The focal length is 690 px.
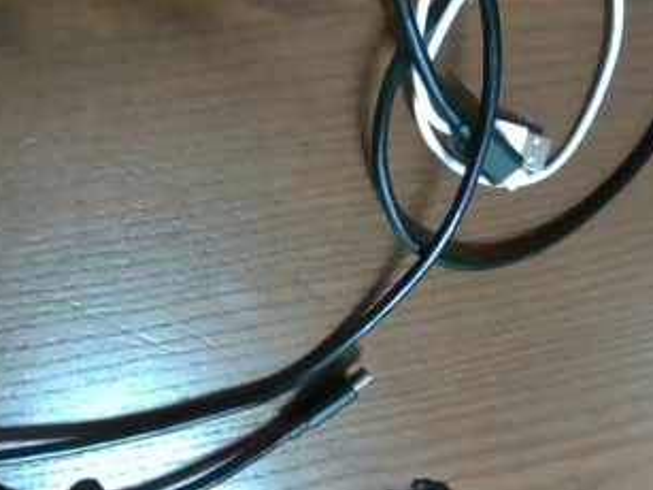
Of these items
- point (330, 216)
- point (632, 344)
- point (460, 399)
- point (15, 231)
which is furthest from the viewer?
point (632, 344)

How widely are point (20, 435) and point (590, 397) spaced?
0.20 meters

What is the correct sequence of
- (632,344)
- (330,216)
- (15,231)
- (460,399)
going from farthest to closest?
(632,344) → (460,399) → (330,216) → (15,231)

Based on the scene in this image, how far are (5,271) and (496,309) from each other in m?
0.16

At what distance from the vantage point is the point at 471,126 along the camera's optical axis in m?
0.22

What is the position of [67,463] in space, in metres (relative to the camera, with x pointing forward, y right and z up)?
(0.195, -0.077, -0.064)

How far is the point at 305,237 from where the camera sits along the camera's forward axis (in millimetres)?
210

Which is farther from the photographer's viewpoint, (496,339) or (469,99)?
(496,339)

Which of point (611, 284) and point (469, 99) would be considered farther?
point (611, 284)

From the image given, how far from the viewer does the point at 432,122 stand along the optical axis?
218 mm

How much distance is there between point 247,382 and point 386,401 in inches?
1.96

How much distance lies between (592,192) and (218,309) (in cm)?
13.6

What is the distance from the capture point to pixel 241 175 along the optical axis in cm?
19.9

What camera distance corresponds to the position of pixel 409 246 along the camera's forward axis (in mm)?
221

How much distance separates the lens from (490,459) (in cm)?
25.4

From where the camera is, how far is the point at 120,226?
0.618ft

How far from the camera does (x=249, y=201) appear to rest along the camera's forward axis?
0.20 meters

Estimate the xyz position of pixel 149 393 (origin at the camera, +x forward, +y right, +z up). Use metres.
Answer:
(0.201, -0.053, -0.044)

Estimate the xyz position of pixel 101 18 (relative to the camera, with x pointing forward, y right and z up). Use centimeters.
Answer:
(17.7, -5.9, 5.9)

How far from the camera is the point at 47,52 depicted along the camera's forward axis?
17.3 cm

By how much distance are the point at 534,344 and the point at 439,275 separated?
0.161 ft

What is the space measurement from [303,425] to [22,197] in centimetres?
10.9

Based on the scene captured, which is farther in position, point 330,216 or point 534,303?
point 534,303
